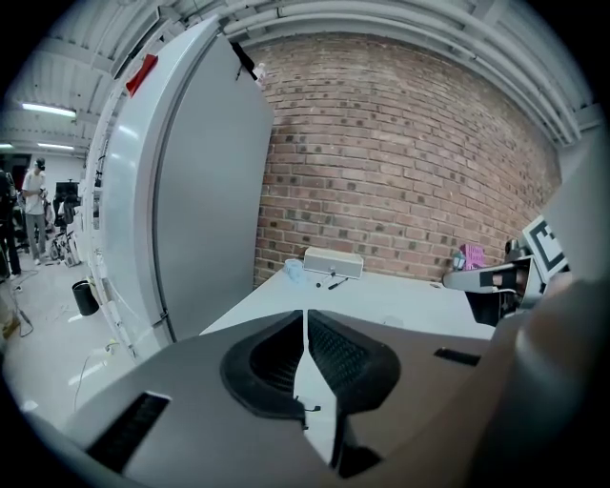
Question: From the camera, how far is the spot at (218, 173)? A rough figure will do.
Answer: Approx. 38 cm

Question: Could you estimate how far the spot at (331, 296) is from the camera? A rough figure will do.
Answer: Approx. 41 cm

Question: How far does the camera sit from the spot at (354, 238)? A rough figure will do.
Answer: Approx. 68 cm

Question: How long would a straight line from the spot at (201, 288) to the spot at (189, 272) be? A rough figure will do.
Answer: Approx. 8 cm

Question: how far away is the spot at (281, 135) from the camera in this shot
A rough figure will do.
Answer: Approx. 68 cm

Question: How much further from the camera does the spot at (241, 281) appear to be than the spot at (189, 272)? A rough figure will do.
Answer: Approx. 29 cm

